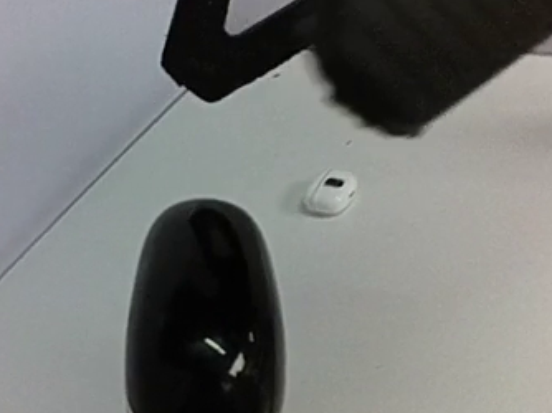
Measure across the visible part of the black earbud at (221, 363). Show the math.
Real size ≈ 2.5 cm
Opposite edges: (126, 363), (283, 363)
Size in pixels = 283 - 126 = 157 px
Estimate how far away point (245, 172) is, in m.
0.643
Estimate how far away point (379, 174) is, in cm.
56.5
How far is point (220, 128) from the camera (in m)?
0.738
